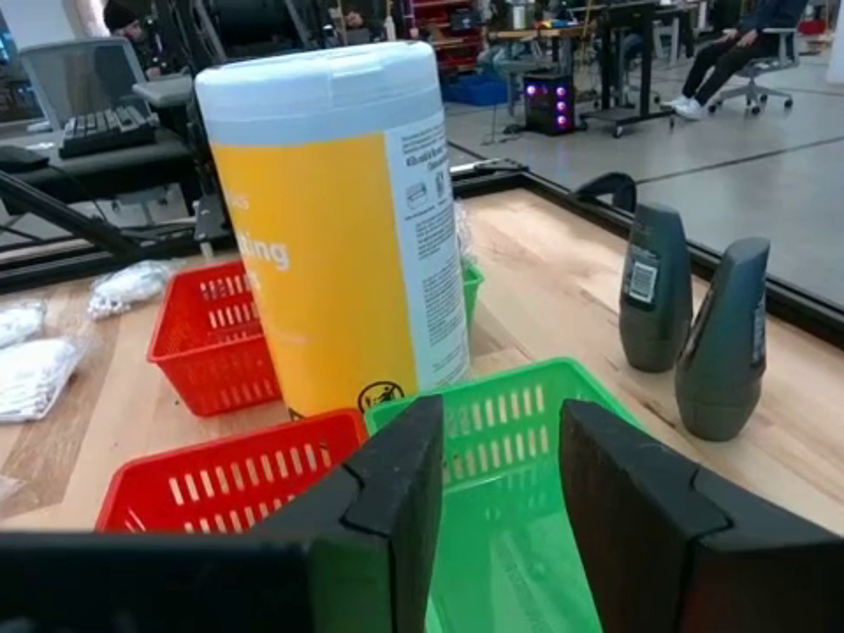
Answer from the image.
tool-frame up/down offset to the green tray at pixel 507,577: Down 14.0 centimeters
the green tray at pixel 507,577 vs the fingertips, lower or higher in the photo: Lower
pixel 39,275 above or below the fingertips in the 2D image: Above
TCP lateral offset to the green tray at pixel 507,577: Right 1.5 centimeters
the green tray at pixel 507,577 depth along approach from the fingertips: 9.9 centimeters
